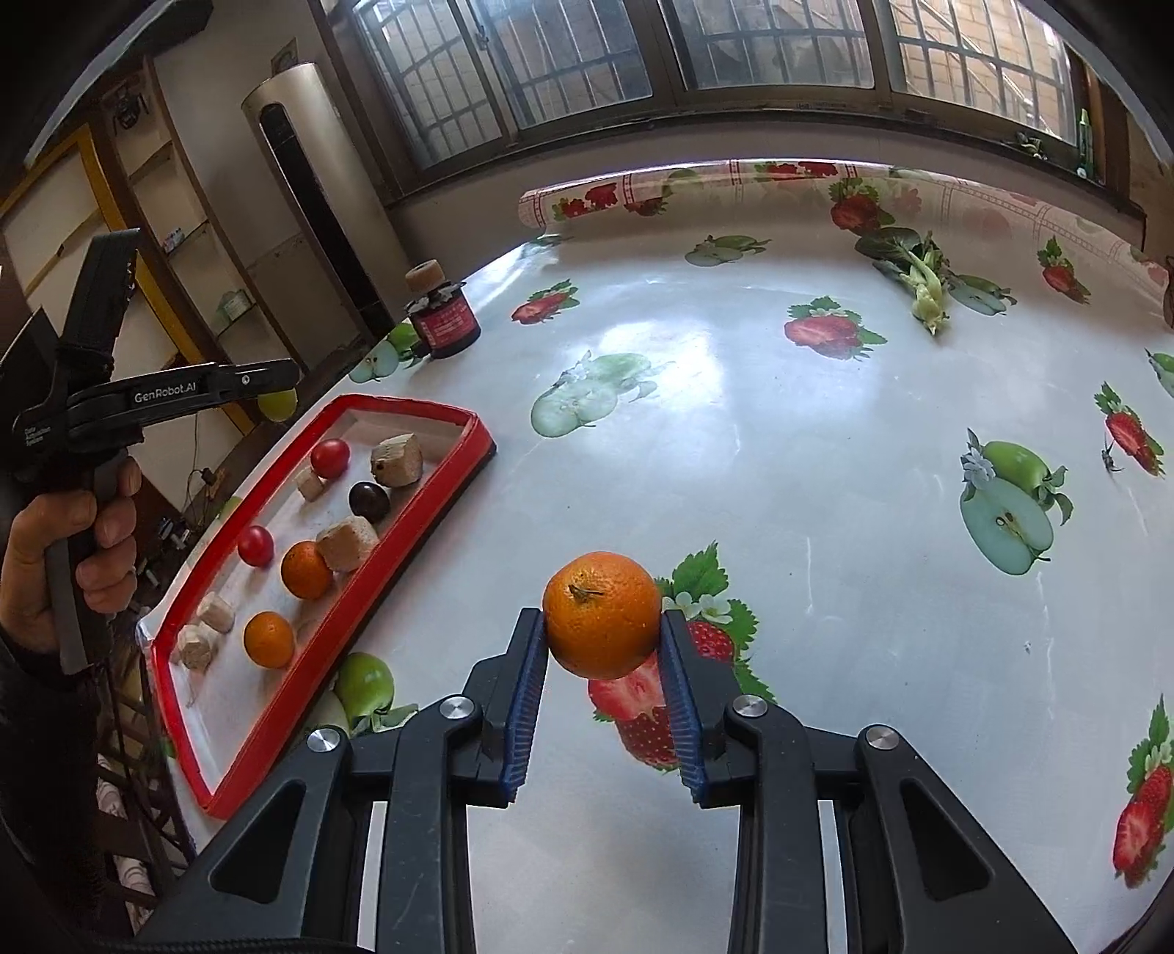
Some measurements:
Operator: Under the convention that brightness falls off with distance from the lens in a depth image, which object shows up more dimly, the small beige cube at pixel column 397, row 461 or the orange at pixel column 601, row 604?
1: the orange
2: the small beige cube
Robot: 2
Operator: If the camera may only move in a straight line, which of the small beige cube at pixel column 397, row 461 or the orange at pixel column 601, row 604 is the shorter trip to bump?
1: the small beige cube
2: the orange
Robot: 2
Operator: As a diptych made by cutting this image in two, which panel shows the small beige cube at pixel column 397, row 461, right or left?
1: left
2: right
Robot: 1
